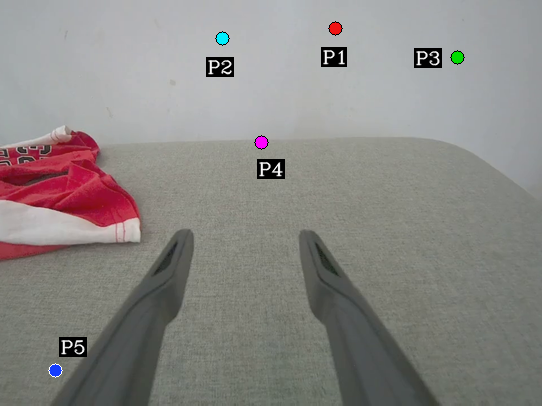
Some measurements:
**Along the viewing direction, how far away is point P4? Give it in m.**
About 0.381 m from the camera.

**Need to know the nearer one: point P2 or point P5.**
Point P5, it seems.

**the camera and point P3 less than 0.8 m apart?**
yes

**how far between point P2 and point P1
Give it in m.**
That's roughly 0.170 m.

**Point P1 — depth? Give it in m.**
It's 0.439 m away.

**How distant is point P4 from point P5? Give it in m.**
Around 0.321 m.

